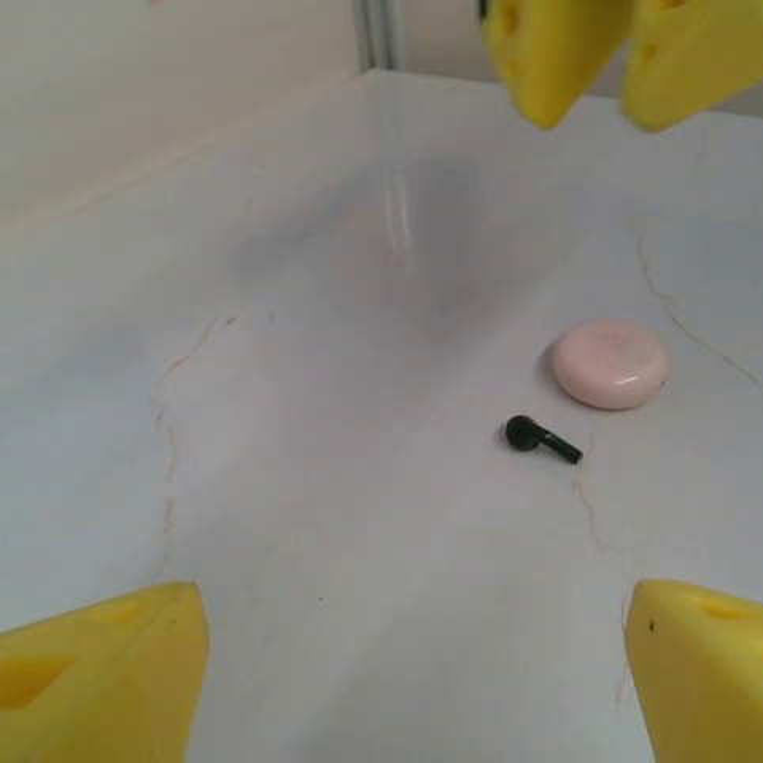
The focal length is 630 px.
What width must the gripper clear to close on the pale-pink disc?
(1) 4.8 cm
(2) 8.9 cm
(1) 4.8 cm
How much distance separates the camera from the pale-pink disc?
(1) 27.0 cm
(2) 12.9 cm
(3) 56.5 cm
(1) 27.0 cm
